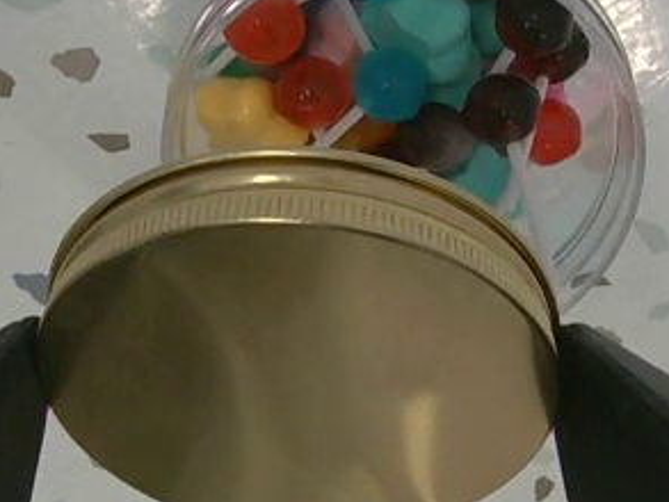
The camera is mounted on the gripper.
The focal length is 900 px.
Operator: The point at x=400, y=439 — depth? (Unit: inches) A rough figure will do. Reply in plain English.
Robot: Looks like 6 inches.
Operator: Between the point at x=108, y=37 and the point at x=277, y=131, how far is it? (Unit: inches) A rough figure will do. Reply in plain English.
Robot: Around 2 inches.
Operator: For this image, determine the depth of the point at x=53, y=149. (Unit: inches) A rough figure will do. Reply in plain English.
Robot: The camera is 9 inches from the point at x=53, y=149.
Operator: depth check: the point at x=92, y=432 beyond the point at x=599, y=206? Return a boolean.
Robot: false
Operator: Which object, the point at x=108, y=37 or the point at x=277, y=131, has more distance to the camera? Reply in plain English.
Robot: The point at x=108, y=37 sits farther back.
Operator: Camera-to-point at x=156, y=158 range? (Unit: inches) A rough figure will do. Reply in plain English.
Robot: About 9 inches.
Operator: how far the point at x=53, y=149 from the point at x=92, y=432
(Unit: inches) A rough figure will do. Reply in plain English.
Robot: Roughly 4 inches.
